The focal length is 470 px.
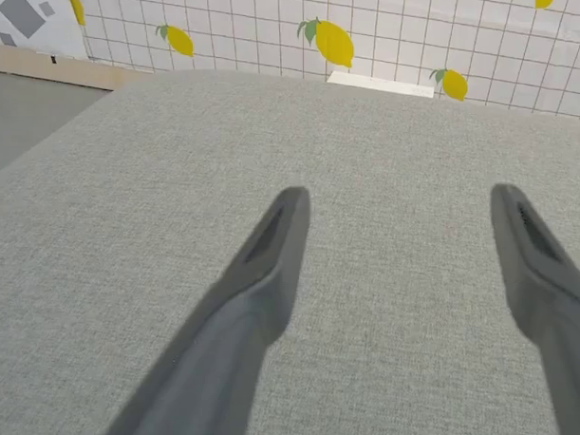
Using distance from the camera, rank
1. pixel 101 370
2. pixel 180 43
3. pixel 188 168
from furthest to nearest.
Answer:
1. pixel 180 43
2. pixel 188 168
3. pixel 101 370

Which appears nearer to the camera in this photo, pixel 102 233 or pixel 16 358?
pixel 16 358

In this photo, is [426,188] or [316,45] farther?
[316,45]

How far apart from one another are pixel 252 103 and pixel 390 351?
0.838ft

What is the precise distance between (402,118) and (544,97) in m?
0.579

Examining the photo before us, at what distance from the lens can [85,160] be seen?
1.143 ft

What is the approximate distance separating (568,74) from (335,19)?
0.435m

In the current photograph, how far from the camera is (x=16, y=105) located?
1069mm

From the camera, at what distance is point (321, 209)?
28.6cm

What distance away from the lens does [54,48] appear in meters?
1.058

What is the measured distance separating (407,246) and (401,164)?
0.263 ft

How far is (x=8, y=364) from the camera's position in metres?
0.231

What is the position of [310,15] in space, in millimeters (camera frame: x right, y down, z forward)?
(35, -370, 832)

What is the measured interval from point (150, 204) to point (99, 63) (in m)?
0.874

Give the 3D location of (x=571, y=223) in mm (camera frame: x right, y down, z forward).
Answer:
(171, 5, 262)

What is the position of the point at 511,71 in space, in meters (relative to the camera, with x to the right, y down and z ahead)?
(0.397, -0.264, 0.776)

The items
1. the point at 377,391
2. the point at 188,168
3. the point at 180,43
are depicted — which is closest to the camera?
the point at 377,391

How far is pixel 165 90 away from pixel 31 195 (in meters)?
0.152

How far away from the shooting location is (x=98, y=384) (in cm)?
21.9

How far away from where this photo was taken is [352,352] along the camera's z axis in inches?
8.45

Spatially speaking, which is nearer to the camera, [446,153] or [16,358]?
[16,358]

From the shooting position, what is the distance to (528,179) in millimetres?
298

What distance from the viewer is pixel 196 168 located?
0.327 meters
